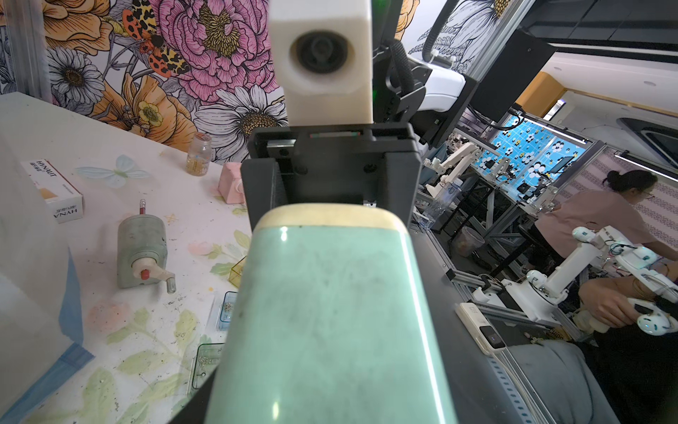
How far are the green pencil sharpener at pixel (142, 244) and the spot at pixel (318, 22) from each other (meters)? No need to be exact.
0.37 m
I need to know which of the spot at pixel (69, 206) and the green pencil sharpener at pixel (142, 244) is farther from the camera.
The spot at pixel (69, 206)
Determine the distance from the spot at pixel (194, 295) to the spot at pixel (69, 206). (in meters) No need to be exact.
0.24 m
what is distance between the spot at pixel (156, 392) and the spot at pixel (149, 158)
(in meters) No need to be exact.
0.50 m
